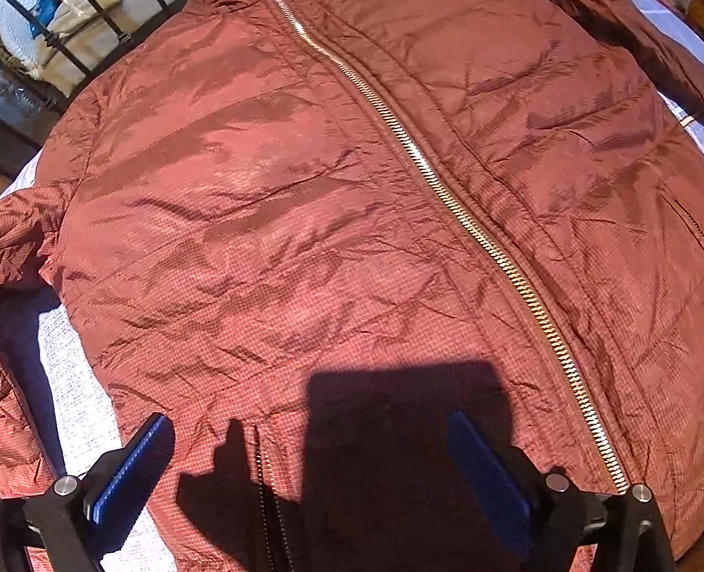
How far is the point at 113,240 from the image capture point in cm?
18.1

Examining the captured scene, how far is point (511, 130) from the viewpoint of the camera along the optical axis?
0.188 meters

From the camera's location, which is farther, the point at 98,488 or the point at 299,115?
the point at 299,115

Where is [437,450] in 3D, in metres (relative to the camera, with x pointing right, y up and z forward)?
(0.043, -0.078, 0.149)

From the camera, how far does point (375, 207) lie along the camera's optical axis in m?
0.186

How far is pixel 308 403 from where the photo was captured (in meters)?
0.161

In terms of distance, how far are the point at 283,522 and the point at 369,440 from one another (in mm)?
63

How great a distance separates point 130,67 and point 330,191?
9.54 inches

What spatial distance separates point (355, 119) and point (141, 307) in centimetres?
17.8

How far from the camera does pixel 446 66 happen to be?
0.207 metres

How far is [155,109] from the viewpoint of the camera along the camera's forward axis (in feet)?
0.678

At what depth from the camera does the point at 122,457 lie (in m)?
0.070

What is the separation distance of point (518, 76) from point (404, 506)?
28.3 centimetres

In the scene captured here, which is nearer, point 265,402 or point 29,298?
point 265,402

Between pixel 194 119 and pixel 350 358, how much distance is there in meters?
0.192

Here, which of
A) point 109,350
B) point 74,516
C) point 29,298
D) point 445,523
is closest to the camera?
point 74,516

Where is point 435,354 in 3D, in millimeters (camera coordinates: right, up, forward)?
(41, -32, 160)

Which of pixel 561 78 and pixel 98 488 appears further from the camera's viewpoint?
pixel 561 78

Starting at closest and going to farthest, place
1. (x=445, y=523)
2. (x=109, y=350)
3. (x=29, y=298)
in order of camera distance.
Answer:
(x=445, y=523), (x=109, y=350), (x=29, y=298)

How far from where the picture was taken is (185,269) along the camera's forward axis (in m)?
0.182

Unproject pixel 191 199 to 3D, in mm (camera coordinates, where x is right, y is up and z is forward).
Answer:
(-96, 54, 188)

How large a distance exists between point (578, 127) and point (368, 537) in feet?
0.925

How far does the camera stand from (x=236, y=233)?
0.189 m
